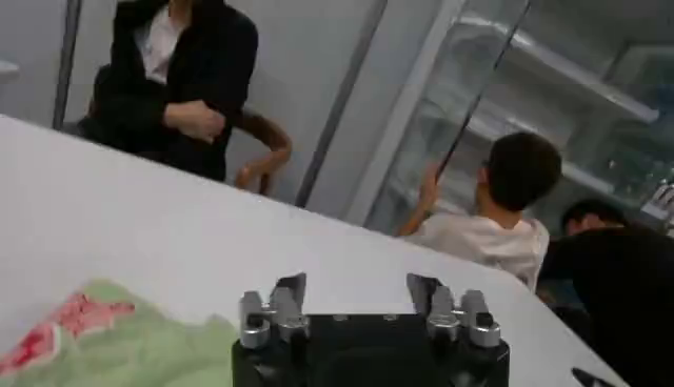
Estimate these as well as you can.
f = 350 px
Q1. The point at 436,35 — depth? A rough figure will do.
A1. 172 cm

Q2. The point at 516,249 — depth? A rough figure will do.
A2. 97 cm

Q3. The point at 57,243 — depth? A rough figure will do.
A3. 35 cm

Q4. The point at 314,69 — depth? A rough figure will do.
A4. 179 cm

Q5. The point at 203,45 — depth? A rough figure will do.
A5. 98 cm

Q6. The point at 275,136 — depth? A rough figure will do.
A6. 136 cm

Q7. How far is the point at 559,59 from me, looking through this camera? A rough figure will do.
A7. 158 cm

